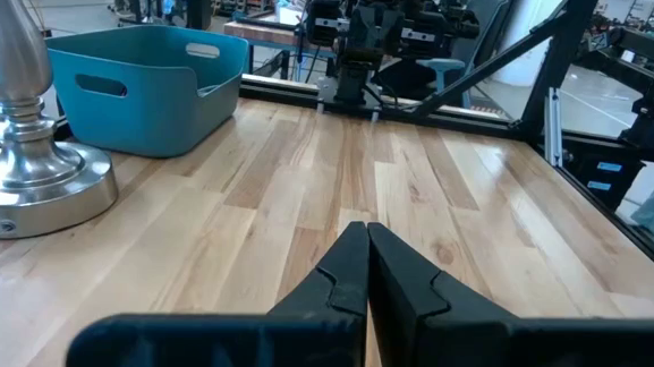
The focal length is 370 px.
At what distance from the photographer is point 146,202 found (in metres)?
0.386

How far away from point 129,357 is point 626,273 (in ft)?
1.628

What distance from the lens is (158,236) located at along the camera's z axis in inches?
13.46

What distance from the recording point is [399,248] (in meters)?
0.087

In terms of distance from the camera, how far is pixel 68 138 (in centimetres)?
47.8

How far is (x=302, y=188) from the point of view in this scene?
0.457 m

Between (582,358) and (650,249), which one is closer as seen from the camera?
(582,358)

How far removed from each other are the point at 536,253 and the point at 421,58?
1.035 feet

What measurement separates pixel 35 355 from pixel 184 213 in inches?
6.77

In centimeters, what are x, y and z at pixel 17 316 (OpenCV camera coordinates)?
(-21.1, 9.1, 25.1)

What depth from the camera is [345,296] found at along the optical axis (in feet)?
0.212

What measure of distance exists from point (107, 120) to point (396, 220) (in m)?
0.363

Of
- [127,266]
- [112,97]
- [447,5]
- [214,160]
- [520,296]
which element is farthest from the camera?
[447,5]

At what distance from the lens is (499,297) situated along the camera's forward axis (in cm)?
33.0

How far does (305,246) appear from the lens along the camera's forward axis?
1.179 ft

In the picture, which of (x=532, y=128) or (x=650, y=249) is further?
(x=532, y=128)

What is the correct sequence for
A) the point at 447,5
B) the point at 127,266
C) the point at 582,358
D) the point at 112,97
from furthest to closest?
the point at 447,5, the point at 112,97, the point at 127,266, the point at 582,358

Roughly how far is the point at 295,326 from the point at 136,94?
1.461 feet

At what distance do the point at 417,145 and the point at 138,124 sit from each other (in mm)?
433

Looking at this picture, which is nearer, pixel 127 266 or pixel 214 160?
pixel 127 266

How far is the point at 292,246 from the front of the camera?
0.357 metres

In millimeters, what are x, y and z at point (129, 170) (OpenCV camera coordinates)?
(-234, -15, 436)

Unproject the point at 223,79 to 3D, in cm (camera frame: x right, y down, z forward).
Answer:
(-18.6, -18.7, 66.1)
